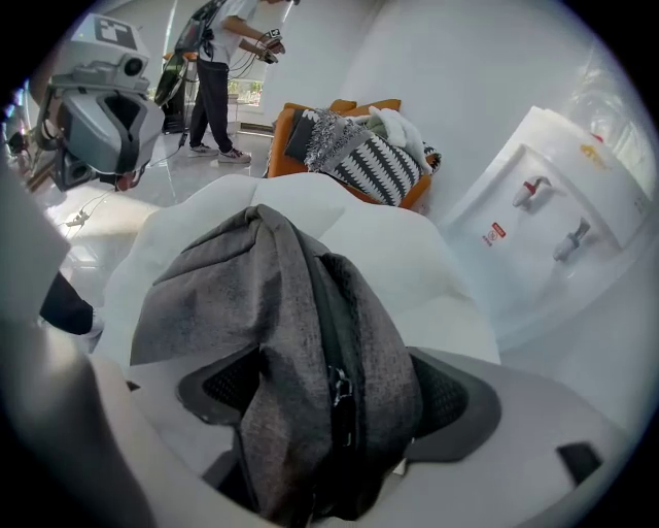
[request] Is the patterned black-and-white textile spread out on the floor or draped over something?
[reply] Draped over the orange furniture
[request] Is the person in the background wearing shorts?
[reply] No, the person is wearing long dark trousers.
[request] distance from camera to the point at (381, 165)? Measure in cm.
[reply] Depth: 46.7cm.
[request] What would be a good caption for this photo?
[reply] A gripper camera looks down at a dark grey bag over a puffy white seat in a bright room with a shiny floor.
